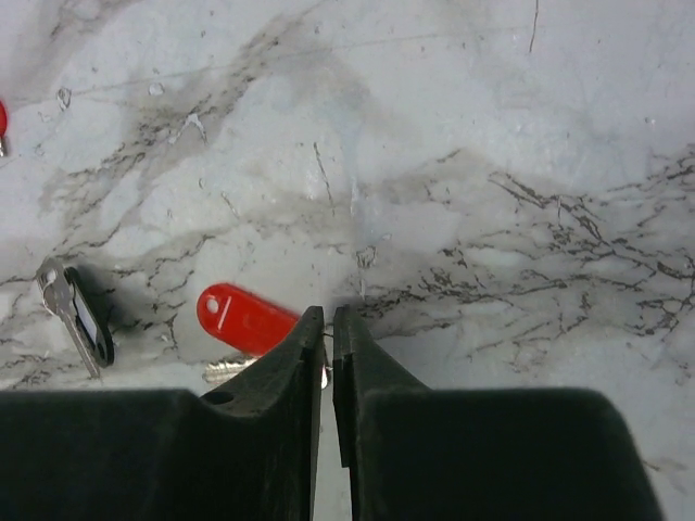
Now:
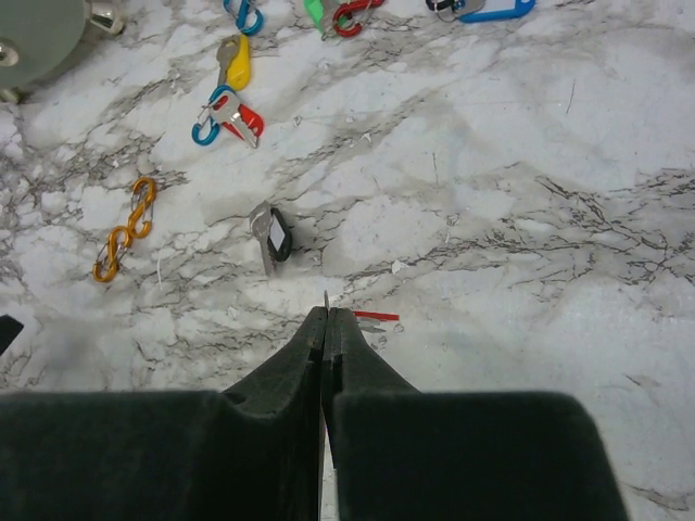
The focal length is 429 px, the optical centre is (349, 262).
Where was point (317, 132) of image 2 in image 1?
[107, 119]
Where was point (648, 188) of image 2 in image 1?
[667, 180]
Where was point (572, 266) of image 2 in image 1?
[558, 316]
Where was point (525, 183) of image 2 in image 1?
[473, 187]
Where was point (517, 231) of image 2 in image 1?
[470, 269]
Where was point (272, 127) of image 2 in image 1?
[22, 114]
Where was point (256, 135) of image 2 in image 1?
[2, 132]
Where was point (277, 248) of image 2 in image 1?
[93, 342]
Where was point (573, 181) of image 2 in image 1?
[550, 178]
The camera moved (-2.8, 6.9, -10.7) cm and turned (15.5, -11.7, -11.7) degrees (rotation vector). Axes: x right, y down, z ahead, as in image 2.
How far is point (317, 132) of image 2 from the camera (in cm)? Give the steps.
Match in image 1: (107, 119)
Lens distortion: small
Corrected for the turn = (107, 119) rotated by (-15.5, 11.7, 11.7) degrees = (240, 215)
Shift in y = 215 - 132 = 83 px
Pixels from centre = 215 - 262 = -47 px
Depth = (focal length * move down - pixels from centre * move ahead) / shift = (429 * 6.9 - (-47) * (-10.7)) / 83 = (2960.1 - 502.9) / 83 = 2457.2 / 83 = 29.6 cm
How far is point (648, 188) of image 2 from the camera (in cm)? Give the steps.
Match in image 1: (667, 180)
Lens distortion: small
Corrected for the turn = (667, 180) rotated by (-15.5, 11.7, 11.7) degrees = (832, 383)
Shift in y = 383 - 188 = 195 px
Pixels from centre = 383 - 262 = 121 px
Depth = (focal length * move down - pixels from centre * move ahead) / shift = (429 * 6.9 - 121 * (-10.7)) / 195 = (2960.1 - (-1294.7)) / 195 = 4254.8 / 195 = 21.8 cm
